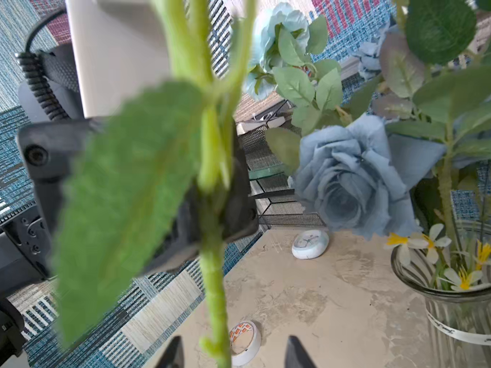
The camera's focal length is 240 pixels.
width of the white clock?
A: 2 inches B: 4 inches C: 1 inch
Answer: B
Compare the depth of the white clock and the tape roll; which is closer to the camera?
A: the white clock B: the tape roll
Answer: B
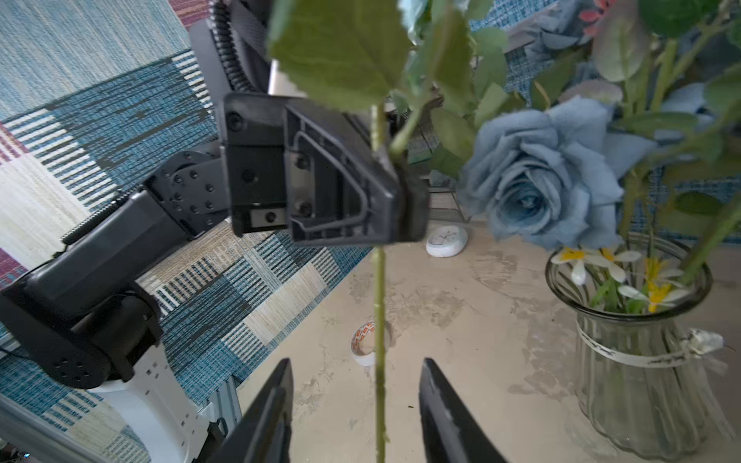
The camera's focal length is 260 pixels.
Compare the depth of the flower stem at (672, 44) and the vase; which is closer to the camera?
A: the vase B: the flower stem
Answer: B
